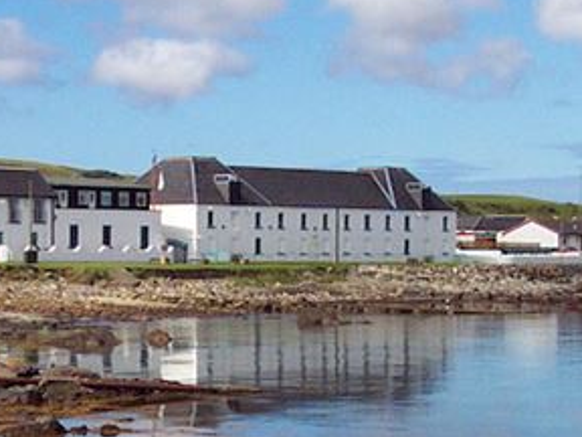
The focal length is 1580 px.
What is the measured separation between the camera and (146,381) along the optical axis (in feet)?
111

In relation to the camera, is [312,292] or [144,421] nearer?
[144,421]

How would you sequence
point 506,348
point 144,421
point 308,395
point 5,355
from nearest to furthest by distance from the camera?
point 144,421
point 308,395
point 5,355
point 506,348

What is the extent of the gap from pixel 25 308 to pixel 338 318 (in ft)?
40.9

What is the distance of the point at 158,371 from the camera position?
38.6 meters

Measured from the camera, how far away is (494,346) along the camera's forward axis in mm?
49386

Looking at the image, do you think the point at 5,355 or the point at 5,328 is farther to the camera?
the point at 5,328

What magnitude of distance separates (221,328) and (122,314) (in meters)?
6.76

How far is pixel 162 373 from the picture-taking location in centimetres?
3800

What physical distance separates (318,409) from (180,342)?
17.4 metres

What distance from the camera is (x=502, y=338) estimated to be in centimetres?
5315

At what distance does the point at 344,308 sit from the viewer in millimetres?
70651

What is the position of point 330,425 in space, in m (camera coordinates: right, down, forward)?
(0.71, 3.75, 28.54)

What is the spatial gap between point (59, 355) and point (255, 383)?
8.69 meters

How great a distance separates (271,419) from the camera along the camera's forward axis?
95.8ft

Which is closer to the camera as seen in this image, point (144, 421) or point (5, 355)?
point (144, 421)

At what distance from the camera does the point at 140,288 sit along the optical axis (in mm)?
70437

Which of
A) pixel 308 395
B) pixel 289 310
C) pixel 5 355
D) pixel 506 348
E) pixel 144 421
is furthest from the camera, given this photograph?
pixel 289 310

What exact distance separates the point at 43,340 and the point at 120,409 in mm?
18136

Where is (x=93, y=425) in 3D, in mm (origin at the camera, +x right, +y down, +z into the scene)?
(-3403, 3581, 27093)

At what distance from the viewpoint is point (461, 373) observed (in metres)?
40.0

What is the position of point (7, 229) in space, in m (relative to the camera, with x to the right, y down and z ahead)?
(-14.30, 0.56, 78.99)

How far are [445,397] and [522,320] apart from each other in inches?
1223
